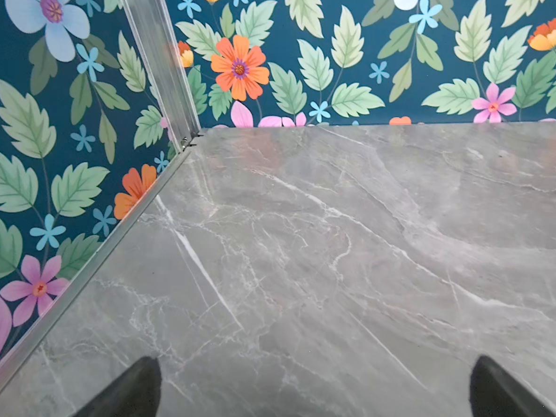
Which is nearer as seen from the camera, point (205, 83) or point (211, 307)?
point (211, 307)

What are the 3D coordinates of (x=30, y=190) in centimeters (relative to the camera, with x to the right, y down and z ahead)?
(-22.5, -1.7, 32.6)

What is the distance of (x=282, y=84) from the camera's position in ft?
1.579

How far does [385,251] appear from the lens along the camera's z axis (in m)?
0.269

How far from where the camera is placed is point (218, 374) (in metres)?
0.218

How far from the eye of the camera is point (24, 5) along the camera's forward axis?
0.311 m

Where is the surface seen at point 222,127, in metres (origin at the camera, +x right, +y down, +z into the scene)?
(-0.090, -0.130, 0.546)

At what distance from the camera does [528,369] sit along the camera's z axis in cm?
17.8

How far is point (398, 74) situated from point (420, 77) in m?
0.031

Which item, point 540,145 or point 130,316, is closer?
point 130,316

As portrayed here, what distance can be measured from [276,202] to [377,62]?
253 millimetres

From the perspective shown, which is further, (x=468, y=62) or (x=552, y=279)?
(x=468, y=62)

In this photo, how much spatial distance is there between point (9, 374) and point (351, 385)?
237 mm

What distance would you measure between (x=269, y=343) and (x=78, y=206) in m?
0.266

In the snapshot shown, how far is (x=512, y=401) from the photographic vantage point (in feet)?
0.234

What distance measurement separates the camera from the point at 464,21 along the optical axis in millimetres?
375

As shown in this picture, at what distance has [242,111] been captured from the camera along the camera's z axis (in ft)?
1.716

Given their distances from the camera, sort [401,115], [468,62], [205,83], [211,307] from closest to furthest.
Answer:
[211,307]
[468,62]
[401,115]
[205,83]

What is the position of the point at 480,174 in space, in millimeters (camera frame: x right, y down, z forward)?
(229, -35, 325)

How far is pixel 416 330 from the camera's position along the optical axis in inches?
8.34

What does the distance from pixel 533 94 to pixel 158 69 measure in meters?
0.541

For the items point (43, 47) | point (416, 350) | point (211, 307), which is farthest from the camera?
point (43, 47)

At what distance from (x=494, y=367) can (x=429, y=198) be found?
0.255 meters
